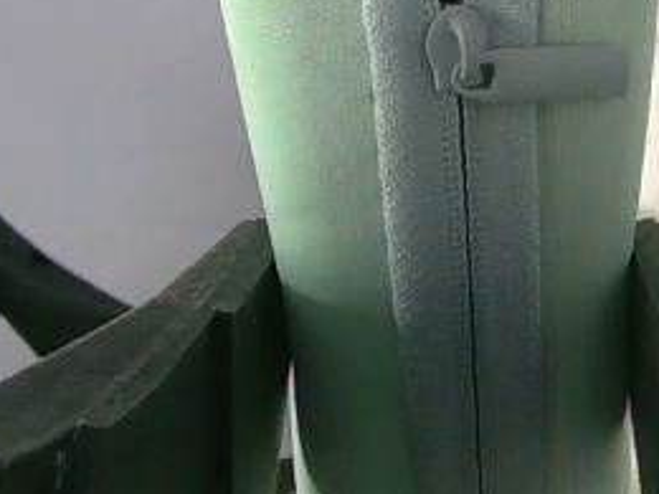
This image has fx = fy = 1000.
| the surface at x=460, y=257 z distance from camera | 0.108 meters |
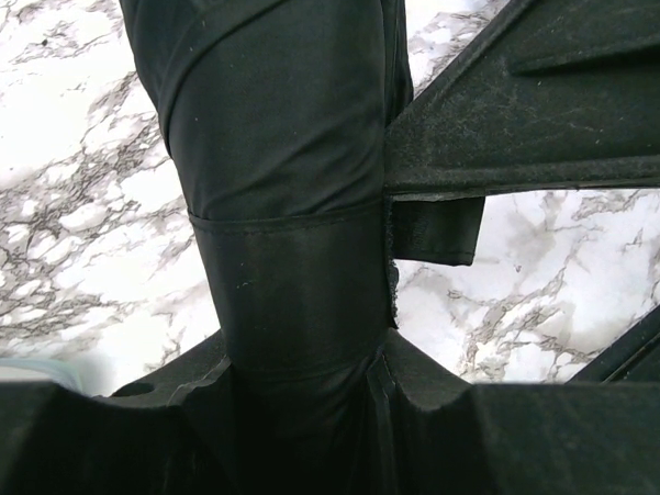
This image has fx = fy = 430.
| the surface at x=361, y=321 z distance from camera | 0.086 meters |
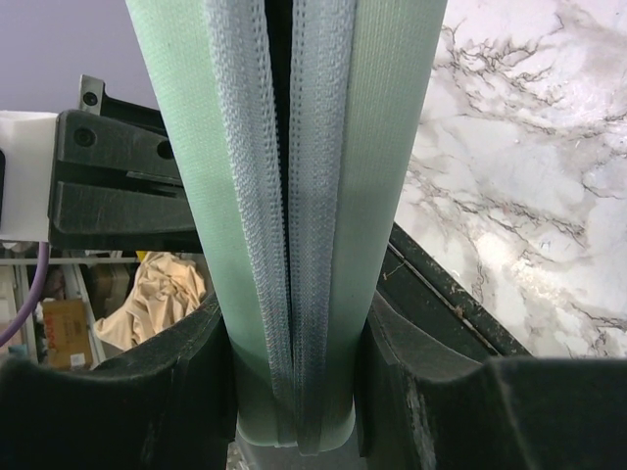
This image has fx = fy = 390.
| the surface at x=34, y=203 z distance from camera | 0.167 meters |
